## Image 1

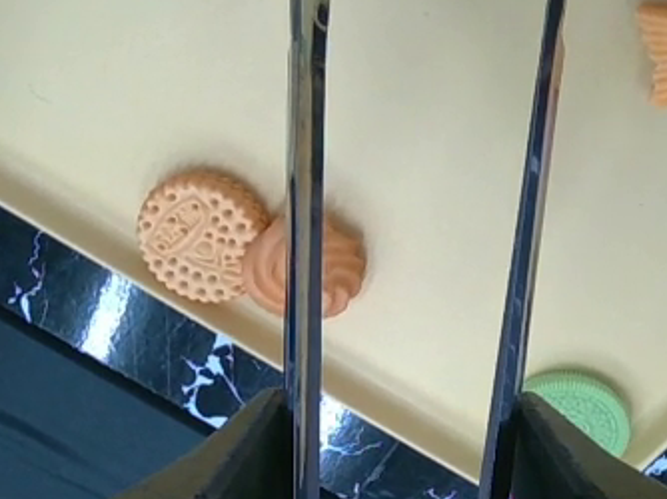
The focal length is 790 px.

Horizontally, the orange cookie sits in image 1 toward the left.
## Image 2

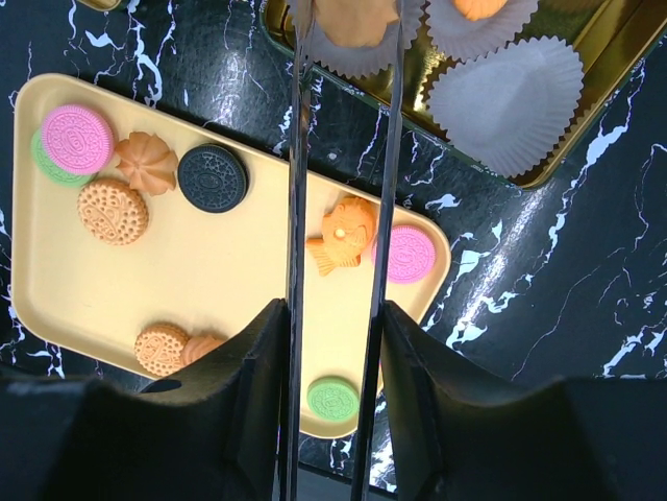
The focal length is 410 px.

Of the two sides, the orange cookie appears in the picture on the left.
